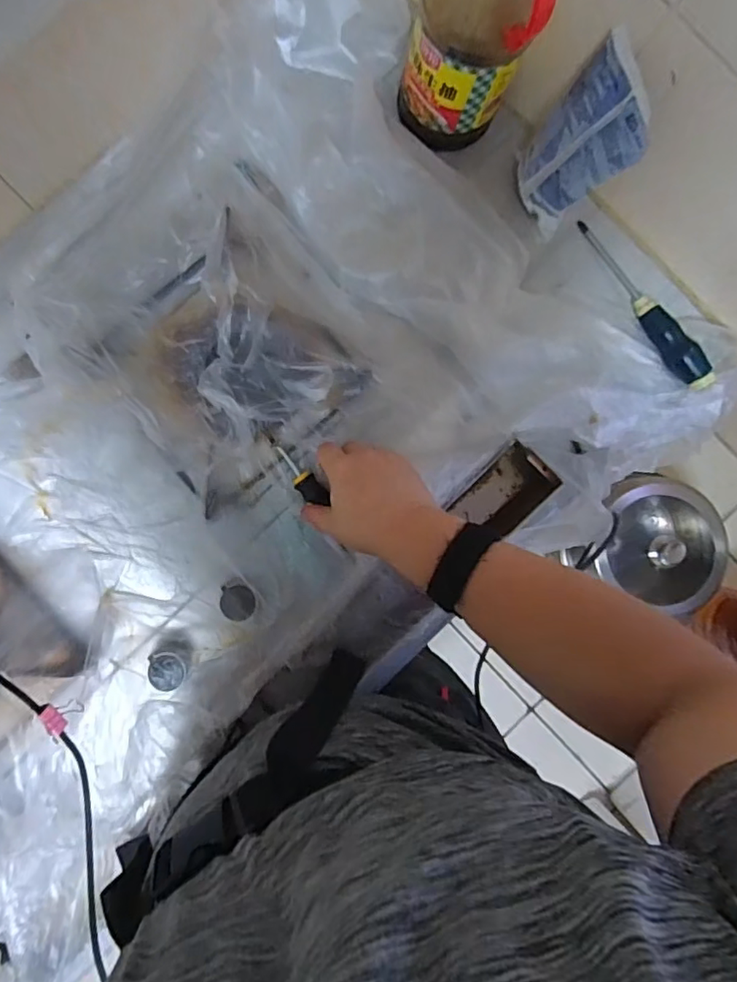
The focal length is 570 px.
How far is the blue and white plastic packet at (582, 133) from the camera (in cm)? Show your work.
Edge pixels: (638, 66), (529, 214)
Actual span ≈ 16.7 cm
Apparent span = sqrt((638 - 529)^2 + (214 - 66)^2) = 184 px
Depth = focal length * actual span / apparent span = 570 * 16.7 / 184 = 51.7 cm
